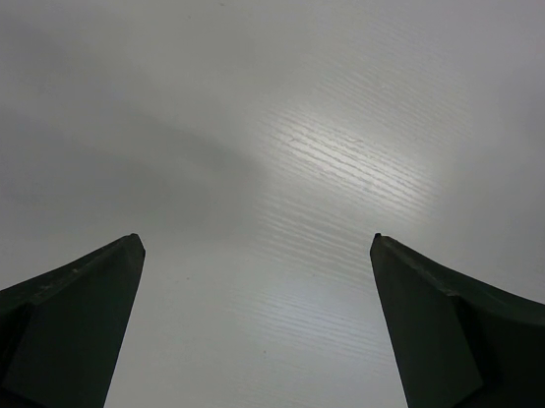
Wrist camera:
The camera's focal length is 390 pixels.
Question: Is point <171, 406> less than 40 centimeters away from where the picture was taken?
Answer: Yes

Question: Point <0, 177> is it farther from camera than point <425, 212>?
Answer: No

Question: Need the closer of point <50, 313> and point <393, 145> to the camera.
Answer: Point <50, 313>

Question: From where this photo was taken, how far away is point <145, 395>?
Answer: 28.9 centimeters

